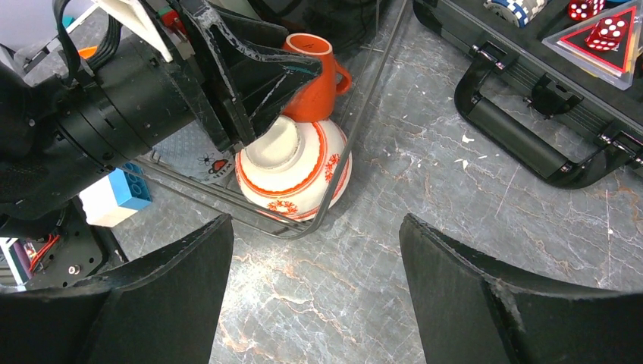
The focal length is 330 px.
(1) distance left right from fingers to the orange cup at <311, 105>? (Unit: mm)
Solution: left by 6
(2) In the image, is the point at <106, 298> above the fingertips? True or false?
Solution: false
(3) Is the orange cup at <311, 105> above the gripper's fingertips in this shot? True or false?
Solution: true
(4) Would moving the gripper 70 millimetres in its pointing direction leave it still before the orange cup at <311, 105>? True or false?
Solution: true
